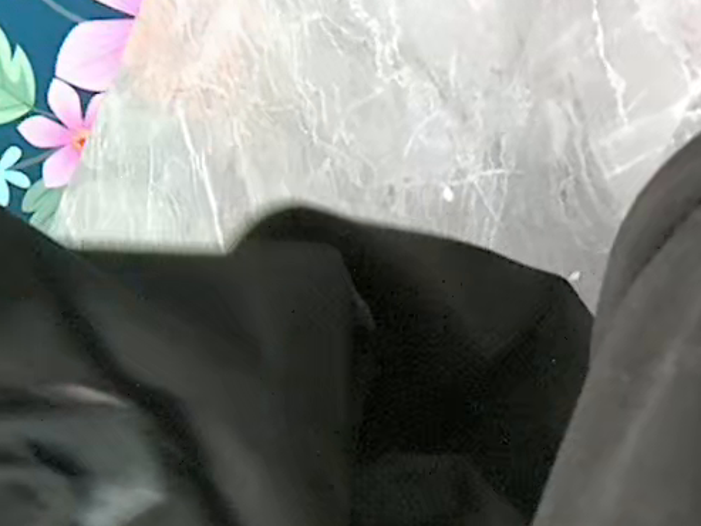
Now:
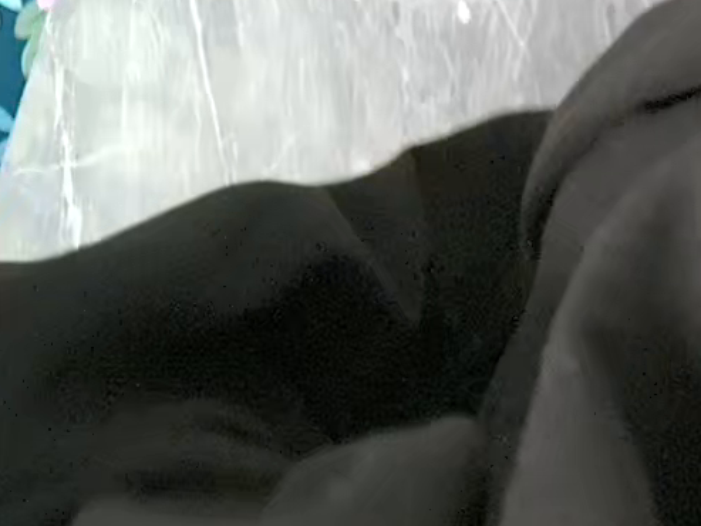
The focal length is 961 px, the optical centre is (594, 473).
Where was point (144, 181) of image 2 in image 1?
hidden
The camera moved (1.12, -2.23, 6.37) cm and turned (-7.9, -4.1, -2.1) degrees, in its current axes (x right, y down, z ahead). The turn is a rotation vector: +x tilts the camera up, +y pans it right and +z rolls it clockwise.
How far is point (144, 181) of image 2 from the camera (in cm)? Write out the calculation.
Same point in image 1: hidden, so can't triangulate
Estimated depth ≈ 35.8 cm
